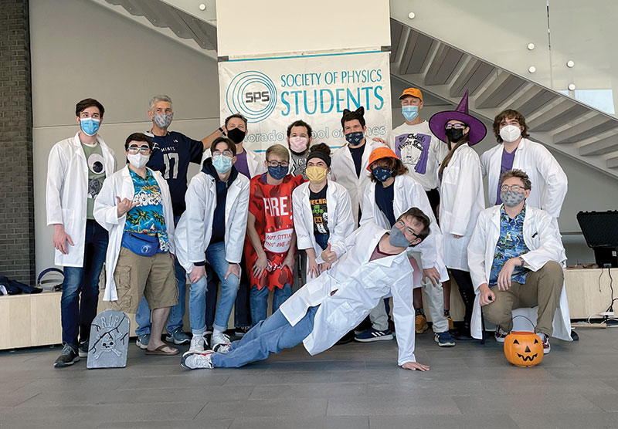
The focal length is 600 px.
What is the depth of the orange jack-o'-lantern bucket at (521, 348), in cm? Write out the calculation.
Opposite edges: (503, 348), (543, 348)
True span ≈ 22.6 cm
Span in pixels = 543 - 503 = 40 px
Distance = focal length × true span / span in pixels = 600 × 22.6 / 40 = 339.0 cm
